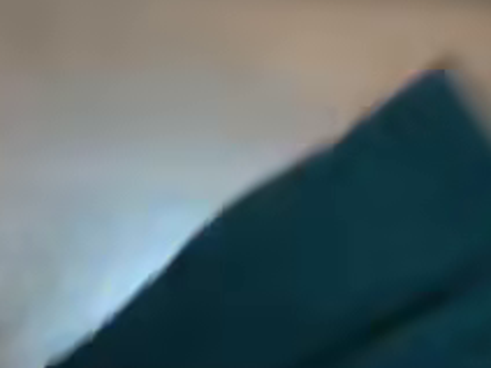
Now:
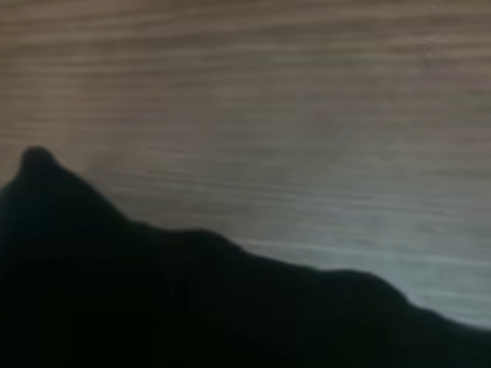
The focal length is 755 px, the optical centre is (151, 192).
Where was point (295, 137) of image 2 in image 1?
[96, 45]
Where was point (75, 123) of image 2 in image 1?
out of view
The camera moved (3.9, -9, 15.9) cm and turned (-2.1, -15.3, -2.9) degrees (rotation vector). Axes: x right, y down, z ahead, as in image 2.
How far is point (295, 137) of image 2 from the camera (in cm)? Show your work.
In image 1: (96, 45)
Lens distortion: small
With the camera's turn undone = (96, 45) rotated by (2.1, 15.3, 2.9) degrees = (308, 16)
Shift in y = 16 - 137 = -121 px
Pixels from centre = 16 - 192 = -176 px
Depth = (focal length * move down - pixels from centre * move ahead) / shift = (755 * (-9) - (-176) * 15.9) / (-121) = (-6795 - (-2798.4)) / (-121) = -3996.6 / (-121) = 33.0 cm
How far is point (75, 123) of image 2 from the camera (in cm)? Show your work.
In image 1: out of view, so can't triangulate
Depth by eye: about 34.2 cm
